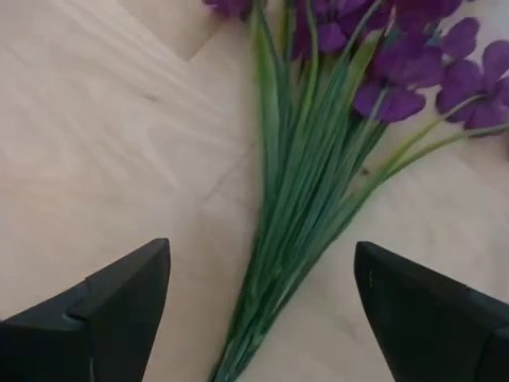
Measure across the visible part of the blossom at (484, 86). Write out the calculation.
Real size ~ 3.2 cm
Edges: (471, 60), (503, 122)
Apparent size = sqrt((503 - 471)**2 + (122 - 60)**2) = 70 px
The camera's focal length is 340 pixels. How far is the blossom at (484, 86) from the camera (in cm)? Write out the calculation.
Distance from the camera = focal length * real size / apparent size = 340 * 3.2 / 70 = 15.5 cm
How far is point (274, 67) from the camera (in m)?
0.151
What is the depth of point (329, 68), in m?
0.148
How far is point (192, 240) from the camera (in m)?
0.141
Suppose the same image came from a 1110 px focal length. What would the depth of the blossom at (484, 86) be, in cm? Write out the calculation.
Distance from the camera = focal length * real size / apparent size = 1110 * 3.2 / 70 = 50.7 cm
